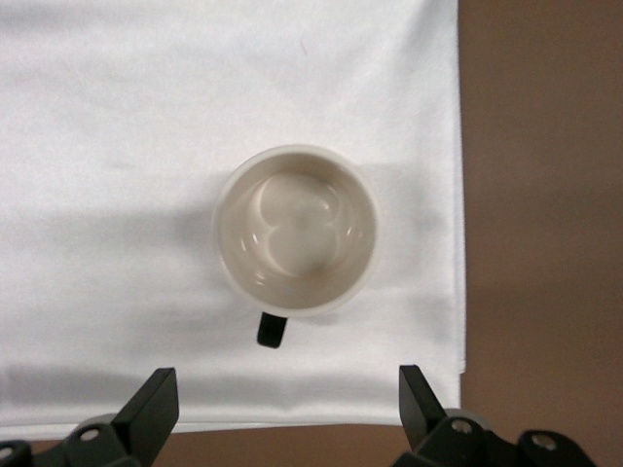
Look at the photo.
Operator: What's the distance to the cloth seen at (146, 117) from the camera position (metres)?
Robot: 0.285 metres
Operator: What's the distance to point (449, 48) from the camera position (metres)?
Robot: 0.278 metres
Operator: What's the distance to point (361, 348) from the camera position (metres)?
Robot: 0.292 metres
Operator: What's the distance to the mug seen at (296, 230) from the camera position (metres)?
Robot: 0.291 metres
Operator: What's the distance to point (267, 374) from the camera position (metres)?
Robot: 0.293 metres
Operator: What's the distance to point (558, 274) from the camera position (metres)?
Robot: 0.298 metres
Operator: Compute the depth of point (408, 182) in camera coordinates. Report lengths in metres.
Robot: 0.287 metres
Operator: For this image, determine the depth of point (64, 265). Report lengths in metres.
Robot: 0.291 metres
